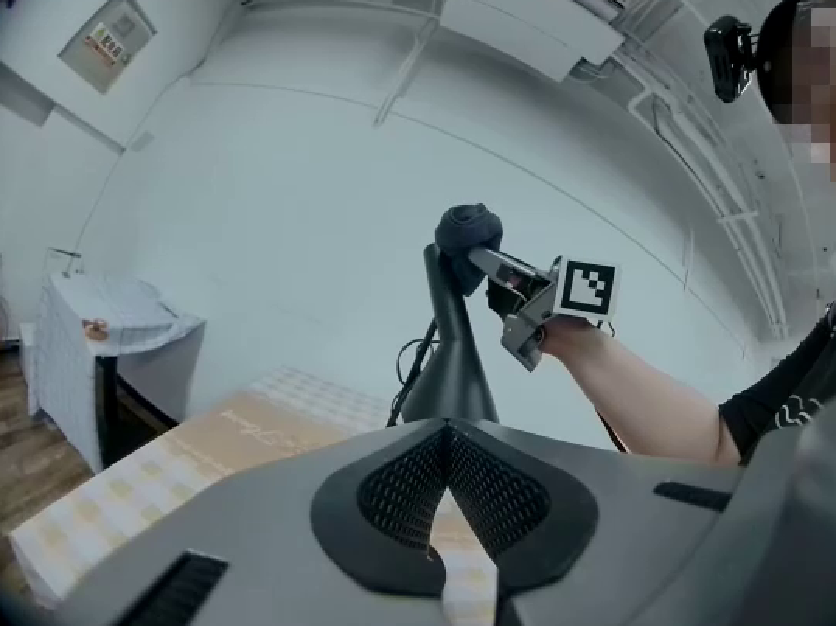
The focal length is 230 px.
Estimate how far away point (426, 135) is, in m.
1.133
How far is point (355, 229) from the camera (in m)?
1.042
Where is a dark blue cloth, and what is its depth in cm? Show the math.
Location: (465, 226)
Edge pixels: (452, 267), (484, 205)
Size in pixels = sqrt((484 - 452)^2 + (267 - 205)^2) = 70 px
Actual size ≈ 9.8 cm
Depth = focal length * actual size / size in pixels = 230 * 9.8 / 70 = 32.2 cm
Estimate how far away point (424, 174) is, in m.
1.120
